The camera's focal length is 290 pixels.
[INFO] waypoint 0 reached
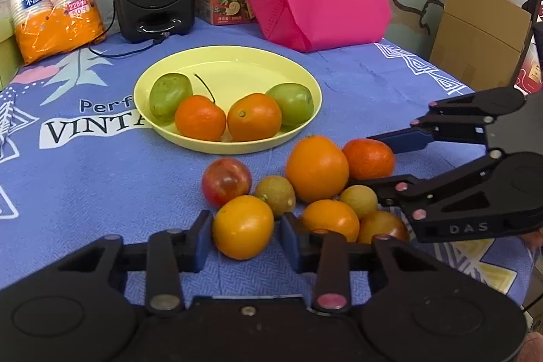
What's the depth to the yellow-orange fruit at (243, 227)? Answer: 137 mm
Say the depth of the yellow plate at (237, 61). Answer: 341 mm
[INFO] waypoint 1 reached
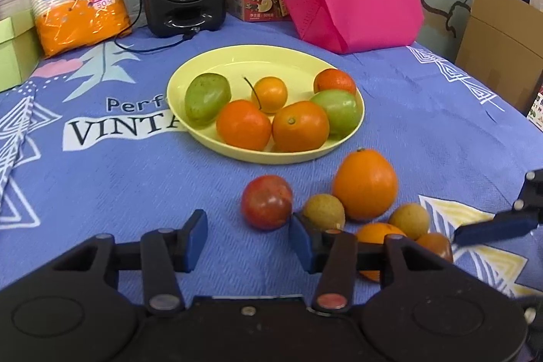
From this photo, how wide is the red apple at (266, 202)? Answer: 29 mm
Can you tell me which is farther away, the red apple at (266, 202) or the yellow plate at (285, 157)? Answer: the yellow plate
